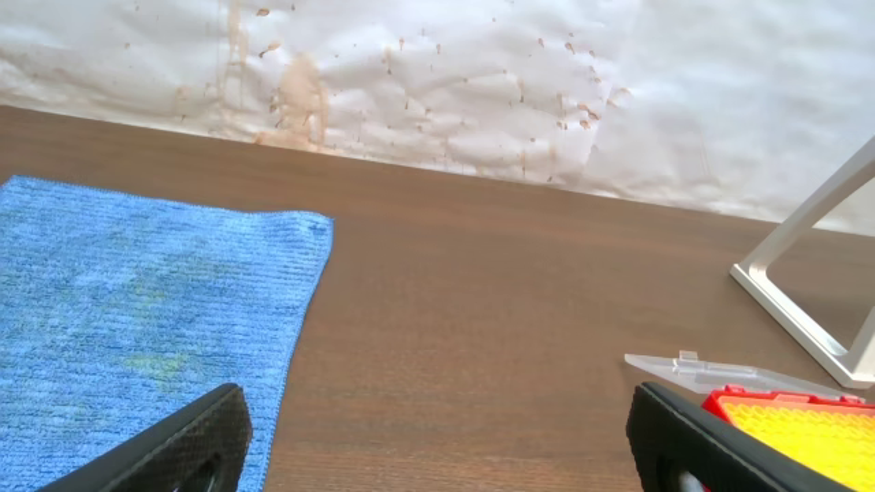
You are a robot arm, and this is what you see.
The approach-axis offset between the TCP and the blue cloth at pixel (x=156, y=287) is 19.6 centimeters.
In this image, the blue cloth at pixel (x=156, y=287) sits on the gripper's left.
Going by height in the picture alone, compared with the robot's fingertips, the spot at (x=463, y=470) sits lower.
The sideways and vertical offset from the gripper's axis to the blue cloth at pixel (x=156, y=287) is 21.5 centimeters to the left and 9.9 centimeters down.
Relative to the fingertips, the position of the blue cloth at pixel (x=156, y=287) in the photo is higher.
